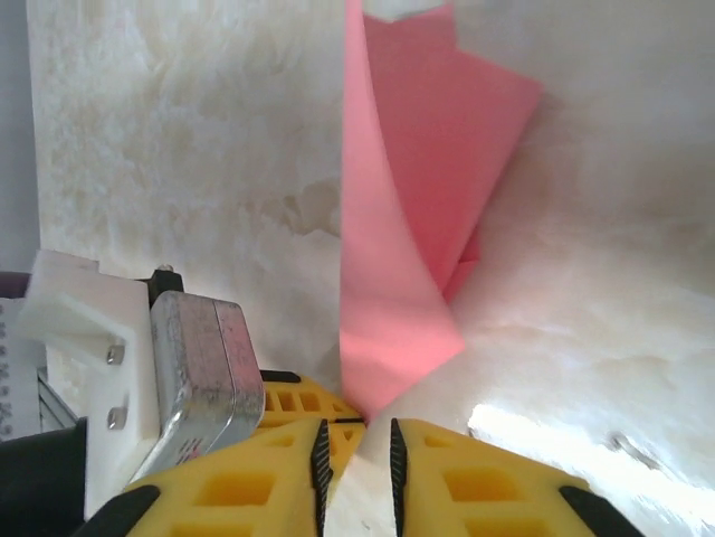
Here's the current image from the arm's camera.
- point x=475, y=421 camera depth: 17.2 cm
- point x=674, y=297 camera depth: 12.5 cm
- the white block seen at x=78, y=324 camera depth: 11.7 cm
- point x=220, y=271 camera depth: 28.4 cm
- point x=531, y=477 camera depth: 6.5 cm
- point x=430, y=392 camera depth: 18.4 cm
